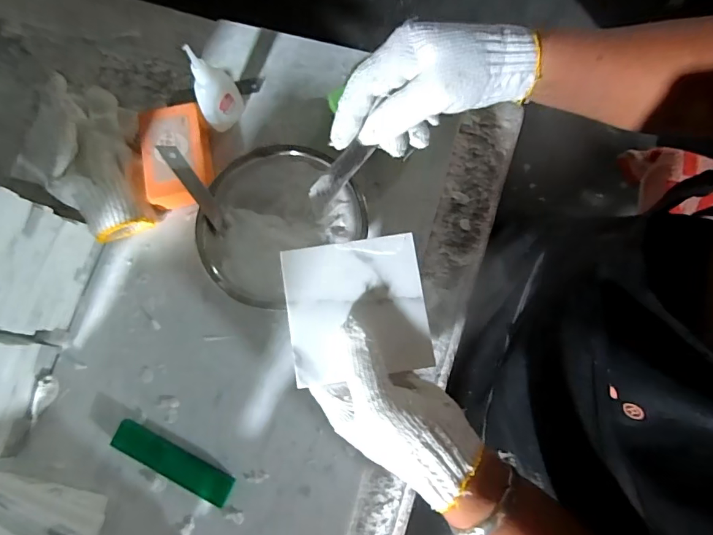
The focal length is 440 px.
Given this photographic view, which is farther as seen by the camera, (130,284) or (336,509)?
(130,284)

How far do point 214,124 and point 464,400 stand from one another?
1.352 feet

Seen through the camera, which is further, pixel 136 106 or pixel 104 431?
pixel 136 106

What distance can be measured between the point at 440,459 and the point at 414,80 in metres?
0.257

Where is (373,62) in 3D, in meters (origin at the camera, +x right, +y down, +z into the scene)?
(0.012, -0.142, 0.303)

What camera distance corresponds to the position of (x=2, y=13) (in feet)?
1.666

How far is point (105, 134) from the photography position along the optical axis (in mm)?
424

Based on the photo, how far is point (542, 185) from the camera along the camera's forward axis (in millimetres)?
1236

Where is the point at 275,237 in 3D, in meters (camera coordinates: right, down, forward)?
(-0.073, -0.027, 0.394)

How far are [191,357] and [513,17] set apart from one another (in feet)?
5.075

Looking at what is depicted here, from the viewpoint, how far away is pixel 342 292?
0.319 meters

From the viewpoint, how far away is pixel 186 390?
39.6 centimetres

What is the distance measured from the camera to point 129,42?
1.637 feet

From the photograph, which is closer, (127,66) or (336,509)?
(336,509)

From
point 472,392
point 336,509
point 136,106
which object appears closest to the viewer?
point 336,509

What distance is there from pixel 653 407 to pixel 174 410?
36.2cm

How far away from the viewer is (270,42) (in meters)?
0.474

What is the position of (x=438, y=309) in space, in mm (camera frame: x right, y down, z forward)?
(77, 39, 410)

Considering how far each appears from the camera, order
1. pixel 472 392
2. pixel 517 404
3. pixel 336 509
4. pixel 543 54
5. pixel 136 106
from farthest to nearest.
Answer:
1. pixel 472 392
2. pixel 136 106
3. pixel 517 404
4. pixel 336 509
5. pixel 543 54

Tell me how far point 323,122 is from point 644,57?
278 millimetres

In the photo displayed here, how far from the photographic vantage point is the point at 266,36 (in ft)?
1.556

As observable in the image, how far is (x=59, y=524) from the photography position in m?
0.337

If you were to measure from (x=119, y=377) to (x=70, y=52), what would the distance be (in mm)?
369
